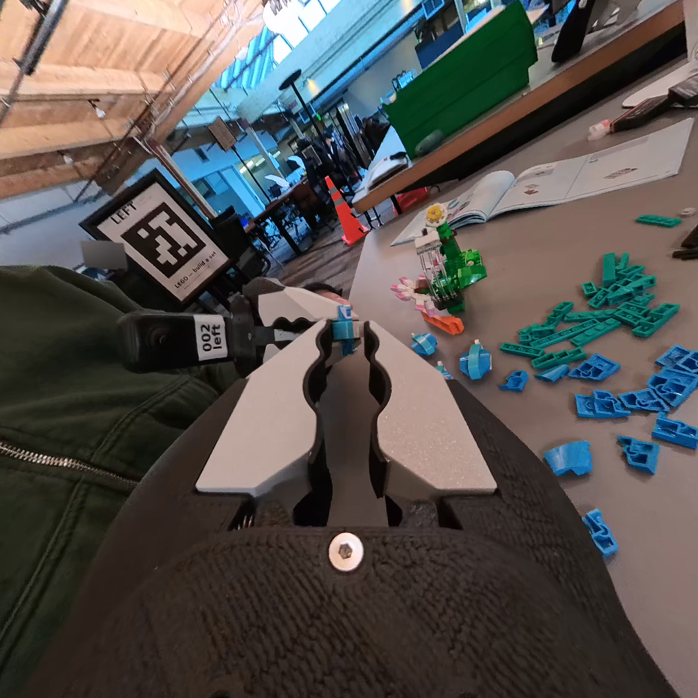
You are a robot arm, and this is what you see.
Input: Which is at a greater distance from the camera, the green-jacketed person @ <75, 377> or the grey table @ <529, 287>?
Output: the grey table
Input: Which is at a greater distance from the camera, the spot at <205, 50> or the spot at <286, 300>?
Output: the spot at <205, 50>
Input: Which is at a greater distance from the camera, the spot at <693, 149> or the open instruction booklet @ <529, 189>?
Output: the open instruction booklet @ <529, 189>
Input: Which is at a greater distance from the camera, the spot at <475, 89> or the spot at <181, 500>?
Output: the spot at <475, 89>
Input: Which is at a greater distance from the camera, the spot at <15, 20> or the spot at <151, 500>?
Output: the spot at <15, 20>
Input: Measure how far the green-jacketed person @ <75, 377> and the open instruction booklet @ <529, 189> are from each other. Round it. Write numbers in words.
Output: fifty-eight centimetres
